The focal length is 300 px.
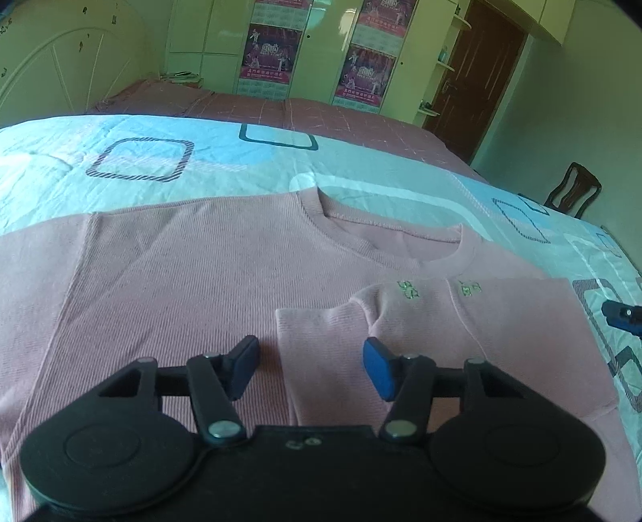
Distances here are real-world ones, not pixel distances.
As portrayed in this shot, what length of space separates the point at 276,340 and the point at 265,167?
21.3 cm

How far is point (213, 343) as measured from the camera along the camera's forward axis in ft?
0.485

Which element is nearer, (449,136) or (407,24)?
(407,24)

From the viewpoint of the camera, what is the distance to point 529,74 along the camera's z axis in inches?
80.74

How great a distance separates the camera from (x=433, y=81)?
2.271m

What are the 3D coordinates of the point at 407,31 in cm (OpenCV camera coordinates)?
(71.9, -186.7, 165.6)

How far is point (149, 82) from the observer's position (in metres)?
1.303

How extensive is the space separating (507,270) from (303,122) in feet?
3.830

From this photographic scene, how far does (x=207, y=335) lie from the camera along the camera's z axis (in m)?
0.150

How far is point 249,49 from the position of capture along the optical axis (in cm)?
169.8

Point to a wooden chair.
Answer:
(573, 188)

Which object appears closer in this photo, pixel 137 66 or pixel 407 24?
pixel 137 66

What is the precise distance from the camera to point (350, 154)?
1.295ft

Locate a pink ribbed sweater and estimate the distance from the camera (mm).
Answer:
(180,273), 174 mm

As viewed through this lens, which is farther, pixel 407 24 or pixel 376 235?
pixel 407 24

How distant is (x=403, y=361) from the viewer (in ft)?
0.354

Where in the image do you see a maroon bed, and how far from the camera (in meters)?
(281, 112), 1.386 meters

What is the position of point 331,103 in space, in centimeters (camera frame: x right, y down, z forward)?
(13.6, -133.3, 208.5)

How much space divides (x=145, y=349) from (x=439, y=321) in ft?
0.621

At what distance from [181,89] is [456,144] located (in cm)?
287.9

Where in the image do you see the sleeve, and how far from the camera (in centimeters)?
[317, 349], 16.0 centimeters
